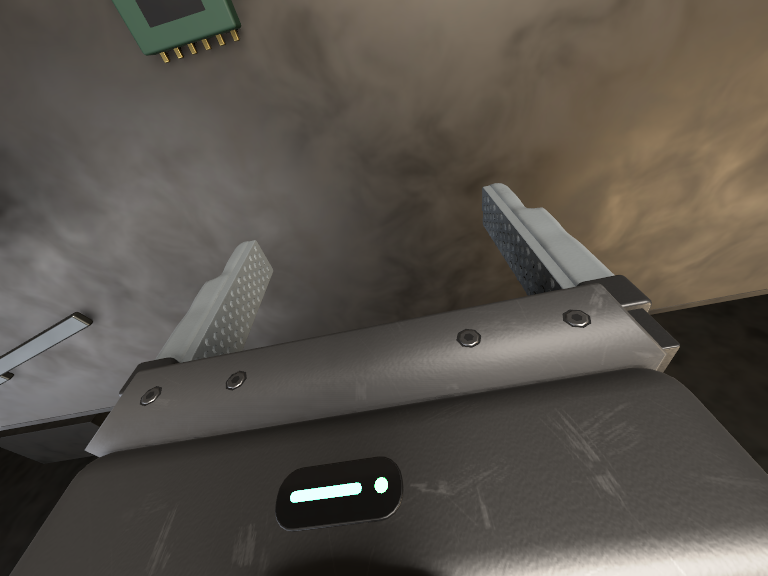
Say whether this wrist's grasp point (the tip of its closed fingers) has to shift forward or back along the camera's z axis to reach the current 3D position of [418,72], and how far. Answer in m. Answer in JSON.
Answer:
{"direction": "forward", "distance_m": 0.083}

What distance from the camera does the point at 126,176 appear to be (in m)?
0.272

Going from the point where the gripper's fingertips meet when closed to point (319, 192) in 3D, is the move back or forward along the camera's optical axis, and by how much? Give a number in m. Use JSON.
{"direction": "forward", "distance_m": 0.141}

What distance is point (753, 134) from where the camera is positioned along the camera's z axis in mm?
276

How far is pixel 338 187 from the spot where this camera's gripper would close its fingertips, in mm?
159

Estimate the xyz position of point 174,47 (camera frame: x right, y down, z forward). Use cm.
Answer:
(-14.5, -16.7, 20.8)

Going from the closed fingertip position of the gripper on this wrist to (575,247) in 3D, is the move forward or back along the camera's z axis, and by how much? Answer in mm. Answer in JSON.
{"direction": "back", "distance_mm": 58}

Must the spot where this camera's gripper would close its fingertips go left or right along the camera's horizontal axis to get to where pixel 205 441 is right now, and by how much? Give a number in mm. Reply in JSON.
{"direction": "left", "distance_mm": 26}

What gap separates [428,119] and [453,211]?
92 mm

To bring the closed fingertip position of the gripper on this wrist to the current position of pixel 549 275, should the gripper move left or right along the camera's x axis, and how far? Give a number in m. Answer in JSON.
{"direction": "right", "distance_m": 0.056}

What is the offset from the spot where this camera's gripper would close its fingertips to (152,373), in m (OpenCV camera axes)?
(-0.049, 0.049, -0.077)

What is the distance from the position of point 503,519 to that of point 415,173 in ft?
0.926

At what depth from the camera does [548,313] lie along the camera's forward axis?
0.060 meters

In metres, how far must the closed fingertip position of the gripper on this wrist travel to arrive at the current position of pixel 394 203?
0.163

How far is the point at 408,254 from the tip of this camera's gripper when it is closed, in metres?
0.196

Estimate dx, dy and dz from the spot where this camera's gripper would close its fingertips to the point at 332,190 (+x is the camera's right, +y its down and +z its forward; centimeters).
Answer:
(-4.3, -6.6, 14.0)

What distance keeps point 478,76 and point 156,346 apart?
1.645ft

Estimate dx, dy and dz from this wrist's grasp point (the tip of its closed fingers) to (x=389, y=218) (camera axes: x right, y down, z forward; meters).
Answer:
(0.013, -0.044, 0.163)

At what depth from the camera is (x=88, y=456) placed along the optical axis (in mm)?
1256

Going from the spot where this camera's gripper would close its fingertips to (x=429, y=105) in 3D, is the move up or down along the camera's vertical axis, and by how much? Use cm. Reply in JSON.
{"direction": "up", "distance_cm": 12.3}
